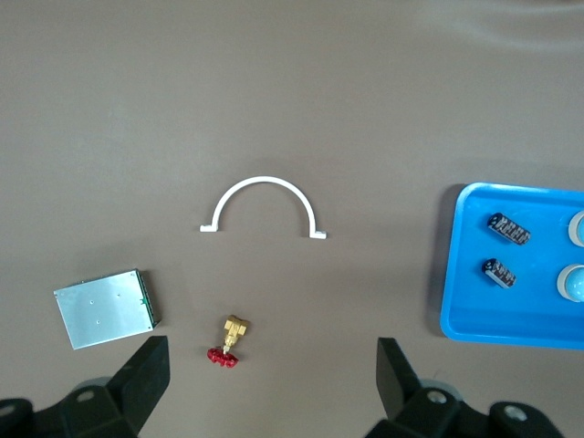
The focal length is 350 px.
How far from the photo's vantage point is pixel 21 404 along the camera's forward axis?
9.9 centimetres

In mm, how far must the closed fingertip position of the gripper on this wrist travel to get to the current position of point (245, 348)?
464

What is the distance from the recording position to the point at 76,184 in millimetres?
558

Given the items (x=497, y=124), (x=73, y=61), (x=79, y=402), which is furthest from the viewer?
(x=497, y=124)

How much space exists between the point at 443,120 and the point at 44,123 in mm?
634

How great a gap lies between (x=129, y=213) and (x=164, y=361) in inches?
18.75

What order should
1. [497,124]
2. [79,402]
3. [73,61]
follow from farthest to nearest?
1. [497,124]
2. [73,61]
3. [79,402]

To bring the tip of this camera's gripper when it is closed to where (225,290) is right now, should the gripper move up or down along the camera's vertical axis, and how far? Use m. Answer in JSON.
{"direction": "down", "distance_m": 0.050}

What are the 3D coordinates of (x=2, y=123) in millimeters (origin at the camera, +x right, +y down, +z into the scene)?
(-453, -154, 543)

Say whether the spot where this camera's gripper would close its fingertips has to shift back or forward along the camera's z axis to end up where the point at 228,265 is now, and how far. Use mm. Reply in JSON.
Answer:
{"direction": "forward", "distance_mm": 419}

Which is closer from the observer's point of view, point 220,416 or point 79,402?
point 79,402

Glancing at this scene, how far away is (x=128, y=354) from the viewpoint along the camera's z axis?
1.934 ft

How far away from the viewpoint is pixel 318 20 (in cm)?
55.0

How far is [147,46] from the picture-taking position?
1.779 feet

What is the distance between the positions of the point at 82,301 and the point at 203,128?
0.33m

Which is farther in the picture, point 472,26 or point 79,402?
point 472,26

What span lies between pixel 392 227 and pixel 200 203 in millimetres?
319

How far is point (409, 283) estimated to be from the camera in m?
0.60

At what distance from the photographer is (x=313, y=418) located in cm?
61.5

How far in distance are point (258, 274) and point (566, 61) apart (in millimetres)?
613

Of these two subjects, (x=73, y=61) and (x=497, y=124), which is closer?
(x=73, y=61)

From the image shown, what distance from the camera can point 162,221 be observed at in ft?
1.87

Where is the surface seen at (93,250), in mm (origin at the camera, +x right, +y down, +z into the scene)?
(-327, 45, 570)

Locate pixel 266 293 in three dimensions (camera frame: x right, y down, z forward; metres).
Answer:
(-0.047, 0.117, 0.590)

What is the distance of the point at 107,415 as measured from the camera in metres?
0.09

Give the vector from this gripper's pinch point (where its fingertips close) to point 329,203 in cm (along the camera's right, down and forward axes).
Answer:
(6.7, -9.5, 41.6)

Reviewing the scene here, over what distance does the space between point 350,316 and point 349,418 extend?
7.34 inches
